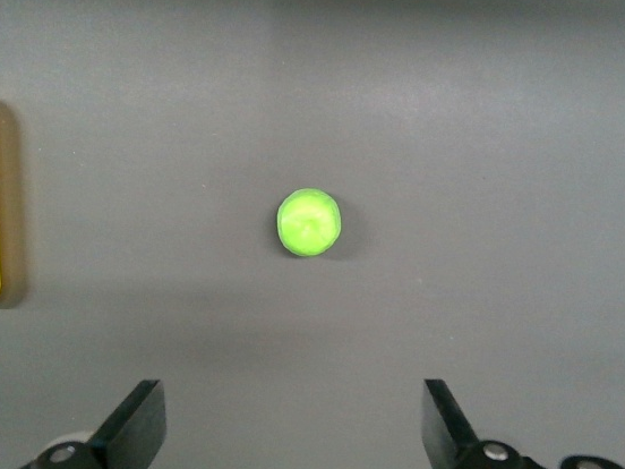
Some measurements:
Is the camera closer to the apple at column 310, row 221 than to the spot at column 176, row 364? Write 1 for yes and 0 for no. 1
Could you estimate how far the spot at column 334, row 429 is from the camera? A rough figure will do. About 58 centimeters.
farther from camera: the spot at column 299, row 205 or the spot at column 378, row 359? The spot at column 378, row 359.
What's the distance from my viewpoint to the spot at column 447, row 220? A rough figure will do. About 53 centimeters.
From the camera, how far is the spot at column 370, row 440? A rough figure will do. About 58 centimeters.
